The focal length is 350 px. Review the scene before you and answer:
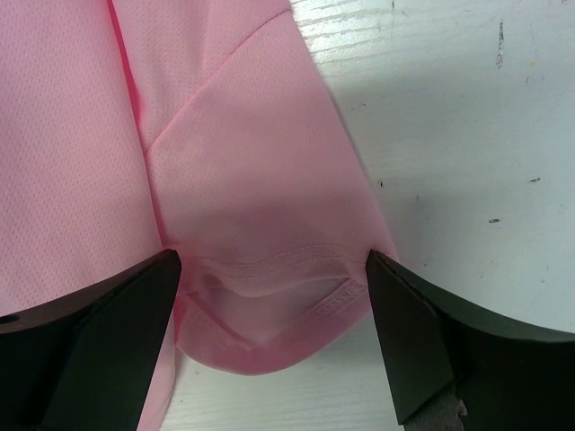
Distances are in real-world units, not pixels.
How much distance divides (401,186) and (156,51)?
0.106 m

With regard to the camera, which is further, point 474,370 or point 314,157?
point 314,157

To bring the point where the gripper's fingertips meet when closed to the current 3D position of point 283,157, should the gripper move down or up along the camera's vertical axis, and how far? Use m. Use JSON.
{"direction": "up", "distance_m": 0.042}

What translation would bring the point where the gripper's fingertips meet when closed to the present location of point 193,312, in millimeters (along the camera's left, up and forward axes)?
(39, -27, 19)

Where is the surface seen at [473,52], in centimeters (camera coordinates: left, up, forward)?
(-6.8, 6.2, 12.7)

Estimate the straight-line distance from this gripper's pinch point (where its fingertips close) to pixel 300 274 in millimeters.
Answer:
15

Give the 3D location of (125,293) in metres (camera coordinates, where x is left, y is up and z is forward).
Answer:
(0.046, -0.021, 0.100)

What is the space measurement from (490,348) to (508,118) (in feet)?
0.355

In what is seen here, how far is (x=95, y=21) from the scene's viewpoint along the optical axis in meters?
0.115

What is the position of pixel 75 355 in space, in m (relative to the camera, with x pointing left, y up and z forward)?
(0.047, -0.030, 0.077)

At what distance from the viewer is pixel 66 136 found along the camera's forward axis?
120 mm

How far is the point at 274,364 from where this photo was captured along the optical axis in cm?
16.7

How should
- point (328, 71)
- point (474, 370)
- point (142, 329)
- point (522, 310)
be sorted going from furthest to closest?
point (522, 310) → point (328, 71) → point (142, 329) → point (474, 370)

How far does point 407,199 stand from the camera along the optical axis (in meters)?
0.148

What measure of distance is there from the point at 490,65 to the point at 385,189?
58 mm

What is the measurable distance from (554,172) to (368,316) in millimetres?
100

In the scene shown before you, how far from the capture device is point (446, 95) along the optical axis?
133 mm

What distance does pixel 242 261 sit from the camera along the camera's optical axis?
0.503 ft

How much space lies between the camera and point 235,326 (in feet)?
0.575

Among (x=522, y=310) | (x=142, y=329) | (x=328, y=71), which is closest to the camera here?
(x=142, y=329)

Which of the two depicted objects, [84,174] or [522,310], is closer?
[84,174]

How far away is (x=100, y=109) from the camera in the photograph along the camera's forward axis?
121 millimetres

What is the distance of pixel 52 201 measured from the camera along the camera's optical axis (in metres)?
0.122

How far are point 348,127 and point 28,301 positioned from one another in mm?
134

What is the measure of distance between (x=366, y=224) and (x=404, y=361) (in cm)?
5.9

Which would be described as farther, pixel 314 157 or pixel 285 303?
pixel 285 303

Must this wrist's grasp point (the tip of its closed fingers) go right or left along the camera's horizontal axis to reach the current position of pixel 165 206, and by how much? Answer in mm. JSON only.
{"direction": "left", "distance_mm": 43}
